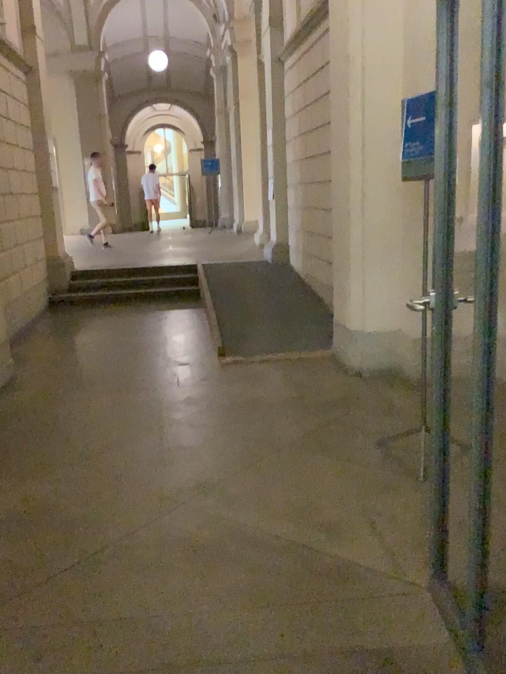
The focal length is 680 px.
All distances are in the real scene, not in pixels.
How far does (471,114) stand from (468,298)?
0.49 m

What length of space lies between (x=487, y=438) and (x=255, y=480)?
1.71 m

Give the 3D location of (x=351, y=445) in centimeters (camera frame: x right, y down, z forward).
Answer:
(54, 60, 376)

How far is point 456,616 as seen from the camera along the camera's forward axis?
221 cm

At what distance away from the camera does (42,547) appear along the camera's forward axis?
277cm

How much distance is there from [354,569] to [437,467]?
56 centimetres

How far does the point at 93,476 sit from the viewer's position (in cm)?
344

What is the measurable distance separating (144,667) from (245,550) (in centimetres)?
74

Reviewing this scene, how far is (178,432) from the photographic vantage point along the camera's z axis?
404cm

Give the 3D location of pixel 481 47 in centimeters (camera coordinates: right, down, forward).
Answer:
(56, -71, 169)

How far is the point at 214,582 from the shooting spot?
2490mm

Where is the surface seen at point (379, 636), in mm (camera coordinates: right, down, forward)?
(403, 954, 2170)

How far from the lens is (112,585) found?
249 centimetres

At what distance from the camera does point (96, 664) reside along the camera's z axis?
2.07 meters

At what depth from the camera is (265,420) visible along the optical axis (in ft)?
13.8

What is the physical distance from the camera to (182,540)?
2.79m

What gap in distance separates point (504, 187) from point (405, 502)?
1.78 meters
